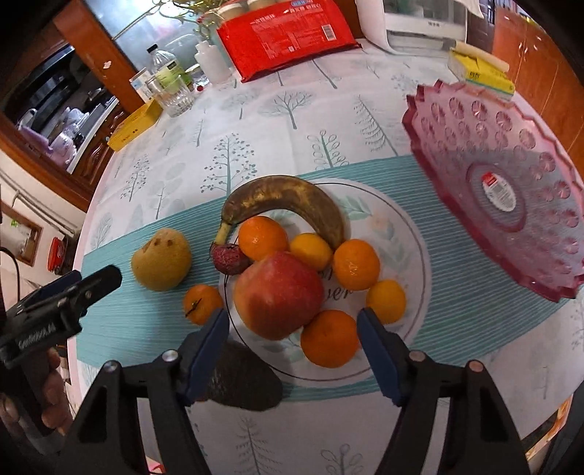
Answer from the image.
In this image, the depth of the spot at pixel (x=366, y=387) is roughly 15.5 cm.
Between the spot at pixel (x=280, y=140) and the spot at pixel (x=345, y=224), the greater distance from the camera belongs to the spot at pixel (x=280, y=140).
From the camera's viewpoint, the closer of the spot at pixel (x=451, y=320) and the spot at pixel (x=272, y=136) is the spot at pixel (x=451, y=320).
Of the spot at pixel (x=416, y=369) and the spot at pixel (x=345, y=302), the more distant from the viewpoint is the spot at pixel (x=345, y=302).
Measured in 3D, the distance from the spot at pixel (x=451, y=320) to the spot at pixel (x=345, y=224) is 13.6 cm.
